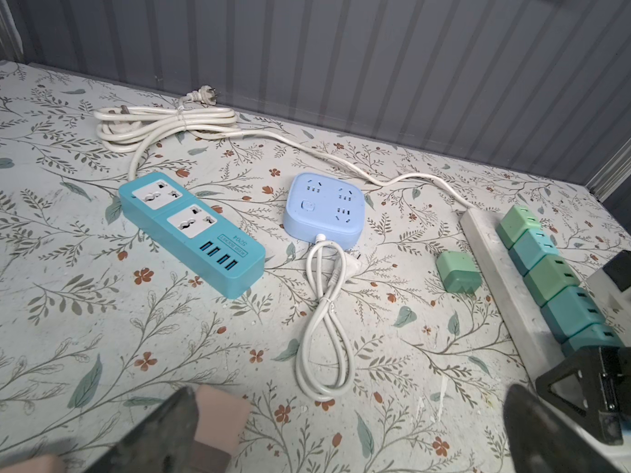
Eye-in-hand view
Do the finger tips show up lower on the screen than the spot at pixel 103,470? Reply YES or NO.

NO

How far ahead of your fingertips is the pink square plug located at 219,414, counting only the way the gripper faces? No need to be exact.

3 in

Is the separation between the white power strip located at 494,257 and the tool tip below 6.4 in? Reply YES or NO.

NO

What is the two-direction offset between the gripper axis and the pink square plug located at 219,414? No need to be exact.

left: 3 in, down: 4 in

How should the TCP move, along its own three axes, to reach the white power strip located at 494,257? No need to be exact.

right: 8 in, down: 5 in, forward: 11 in

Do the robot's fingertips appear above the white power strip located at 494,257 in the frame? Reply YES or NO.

NO

